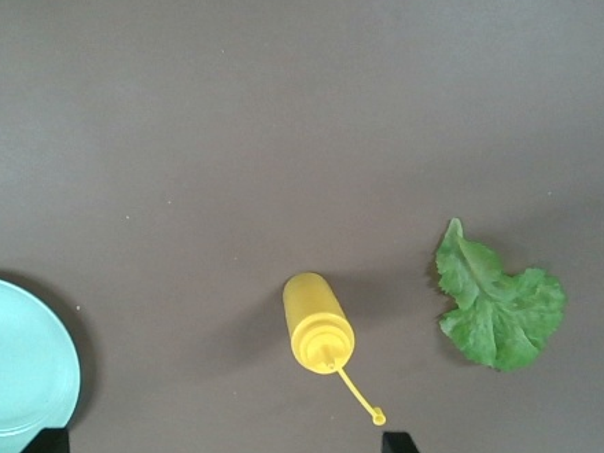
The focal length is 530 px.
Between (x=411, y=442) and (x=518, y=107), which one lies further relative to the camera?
(x=518, y=107)

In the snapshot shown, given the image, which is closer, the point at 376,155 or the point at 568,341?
the point at 376,155

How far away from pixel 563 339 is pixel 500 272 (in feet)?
0.359

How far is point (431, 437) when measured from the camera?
0.574m

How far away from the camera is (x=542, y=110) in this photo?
0.525m

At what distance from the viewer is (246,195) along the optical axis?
512 millimetres

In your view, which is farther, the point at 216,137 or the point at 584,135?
the point at 584,135

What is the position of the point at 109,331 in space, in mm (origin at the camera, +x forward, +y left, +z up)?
(522, 196, -107)

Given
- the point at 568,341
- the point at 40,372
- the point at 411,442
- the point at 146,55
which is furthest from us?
the point at 568,341

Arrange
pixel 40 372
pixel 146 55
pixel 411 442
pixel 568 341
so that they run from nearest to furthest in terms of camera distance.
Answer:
pixel 411 442 → pixel 146 55 → pixel 40 372 → pixel 568 341

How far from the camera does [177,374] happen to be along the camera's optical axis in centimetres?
53.6

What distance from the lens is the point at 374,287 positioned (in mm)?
540

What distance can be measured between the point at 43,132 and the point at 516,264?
48.0 cm

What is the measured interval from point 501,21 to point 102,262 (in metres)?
0.441

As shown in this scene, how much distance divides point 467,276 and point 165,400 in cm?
33.4

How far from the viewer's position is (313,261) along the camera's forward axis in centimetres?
52.9

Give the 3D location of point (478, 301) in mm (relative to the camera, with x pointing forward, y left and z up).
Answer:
(543, -176, -76)

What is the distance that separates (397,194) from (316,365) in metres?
0.208

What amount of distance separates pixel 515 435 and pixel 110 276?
1.520 ft

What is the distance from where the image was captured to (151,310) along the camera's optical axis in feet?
1.715

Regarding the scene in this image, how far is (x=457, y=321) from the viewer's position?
1.787 feet

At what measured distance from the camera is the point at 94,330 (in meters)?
0.521

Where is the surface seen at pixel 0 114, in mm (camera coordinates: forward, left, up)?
(479, 281, 105)
